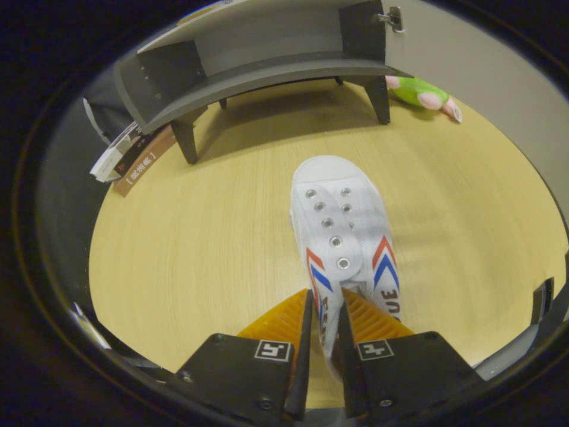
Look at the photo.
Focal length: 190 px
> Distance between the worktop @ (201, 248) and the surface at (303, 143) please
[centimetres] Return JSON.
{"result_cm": 20.8}
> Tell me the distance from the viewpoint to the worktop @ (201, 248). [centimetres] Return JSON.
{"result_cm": 20.2}
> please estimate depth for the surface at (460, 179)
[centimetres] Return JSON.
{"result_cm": 16.7}
